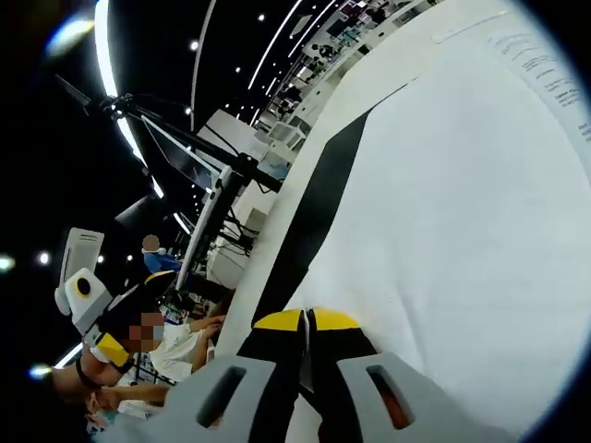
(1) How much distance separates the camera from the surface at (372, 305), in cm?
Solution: The depth is 8.9cm.
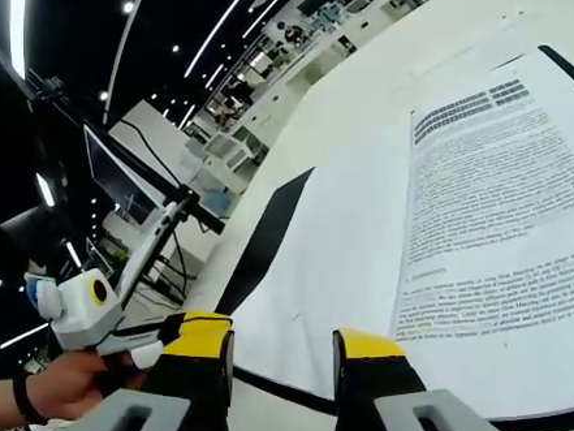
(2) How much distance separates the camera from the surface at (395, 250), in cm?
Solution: The depth is 18.7cm.
